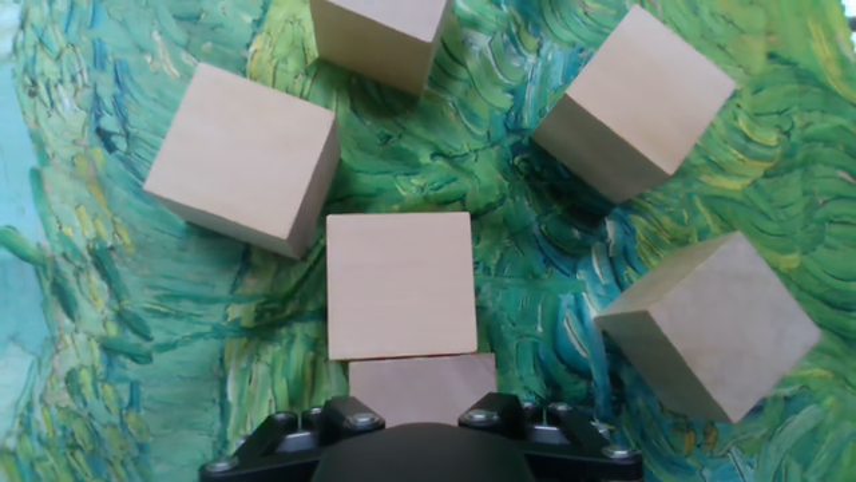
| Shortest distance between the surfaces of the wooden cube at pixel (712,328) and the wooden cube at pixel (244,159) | 14 centimetres |
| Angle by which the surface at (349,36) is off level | 89° |
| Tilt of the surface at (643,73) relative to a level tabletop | 1° |
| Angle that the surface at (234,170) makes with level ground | 1° |
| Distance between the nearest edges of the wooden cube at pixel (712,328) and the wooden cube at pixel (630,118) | 3 centimetres |
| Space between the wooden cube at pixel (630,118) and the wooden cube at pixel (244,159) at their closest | 10 centimetres |
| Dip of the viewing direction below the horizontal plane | 79° |
